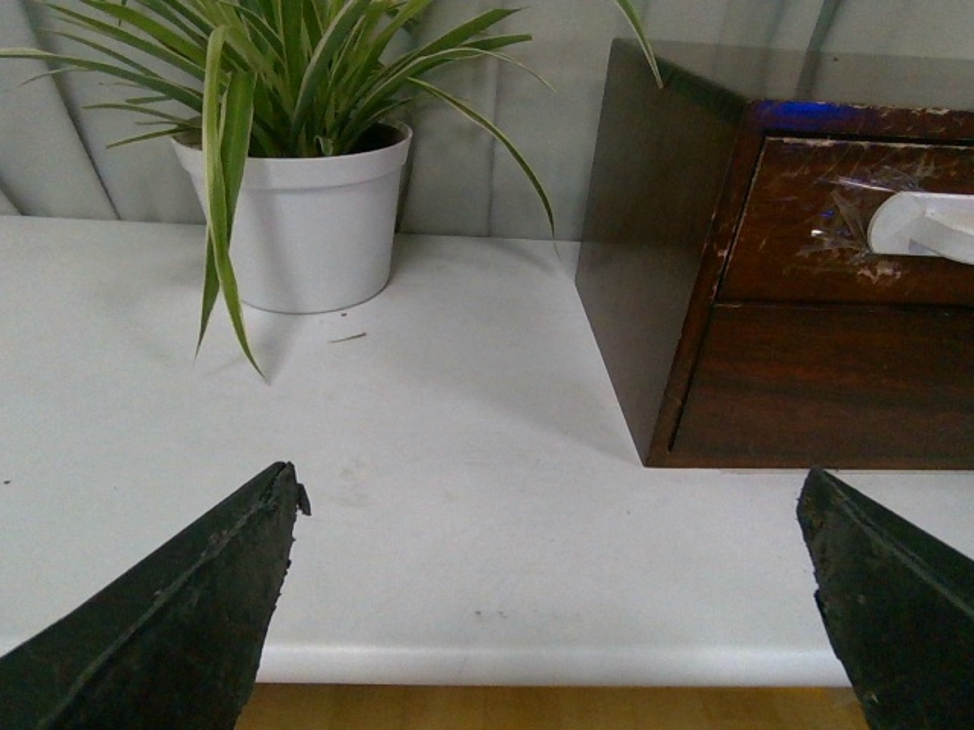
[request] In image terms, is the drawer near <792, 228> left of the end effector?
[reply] No
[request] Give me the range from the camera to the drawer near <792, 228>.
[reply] ~0.271 meters
